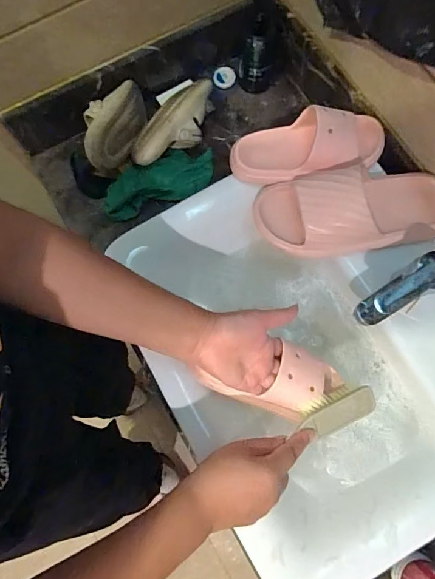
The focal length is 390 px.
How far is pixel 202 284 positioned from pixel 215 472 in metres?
0.30

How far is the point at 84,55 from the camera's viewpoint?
59.3cm

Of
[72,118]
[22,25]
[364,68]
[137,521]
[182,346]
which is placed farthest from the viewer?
[72,118]

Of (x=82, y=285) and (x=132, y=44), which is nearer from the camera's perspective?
(x=82, y=285)

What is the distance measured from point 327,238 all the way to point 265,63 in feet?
1.24

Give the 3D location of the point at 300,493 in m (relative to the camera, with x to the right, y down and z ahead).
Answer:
(0.112, 0.274, 0.520)

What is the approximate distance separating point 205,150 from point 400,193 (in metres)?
0.35

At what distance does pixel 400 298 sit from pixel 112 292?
1.059ft

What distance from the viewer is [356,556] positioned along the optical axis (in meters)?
0.48

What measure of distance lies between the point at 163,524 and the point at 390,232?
0.45 meters

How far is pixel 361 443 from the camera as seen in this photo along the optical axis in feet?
1.78

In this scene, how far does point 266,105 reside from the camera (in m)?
0.72

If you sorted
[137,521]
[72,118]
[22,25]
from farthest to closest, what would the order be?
[72,118]
[22,25]
[137,521]

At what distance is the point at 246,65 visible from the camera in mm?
691

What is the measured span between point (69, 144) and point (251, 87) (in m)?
0.35

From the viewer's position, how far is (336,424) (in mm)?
473

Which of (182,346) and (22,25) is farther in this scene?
(22,25)

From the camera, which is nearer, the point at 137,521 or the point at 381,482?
the point at 137,521

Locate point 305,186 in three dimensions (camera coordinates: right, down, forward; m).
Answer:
(0.116, -0.136, 0.511)

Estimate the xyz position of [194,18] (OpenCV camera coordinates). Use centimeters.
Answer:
(-3.9, -44.7, 63.6)

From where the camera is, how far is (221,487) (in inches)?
14.88

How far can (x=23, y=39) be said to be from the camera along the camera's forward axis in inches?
20.93

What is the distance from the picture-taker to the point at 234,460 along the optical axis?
1.297 feet
